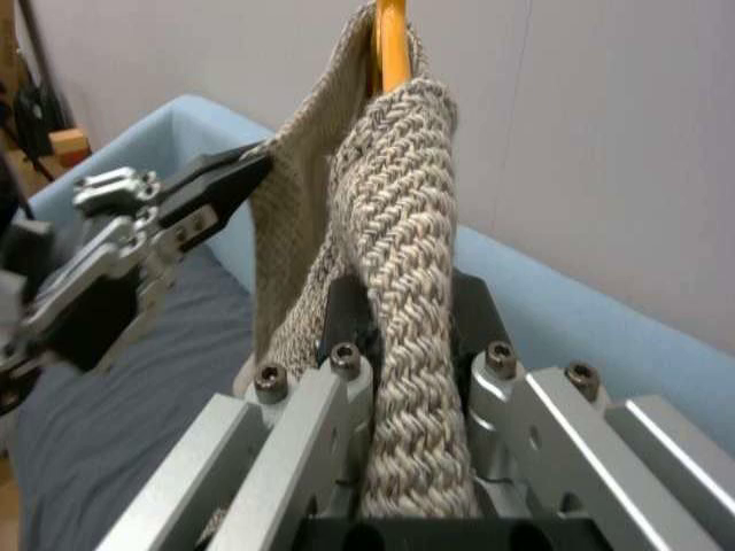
Can you tell how far the spot at pixel column 519, row 340 is from the camera? Round it. Answer: 24 inches
Which one is closer to the lens, the spot at pixel column 635, row 387 or the spot at pixel column 438, row 51, in this image? Answer: the spot at pixel column 635, row 387
Give me the depth of the spot at pixel column 505, row 310. Round it. Answer: 25 inches
How far do you reckon the spot at pixel column 505, row 310 is from the spot at pixel column 635, row 387? Round it. Answer: 8 inches
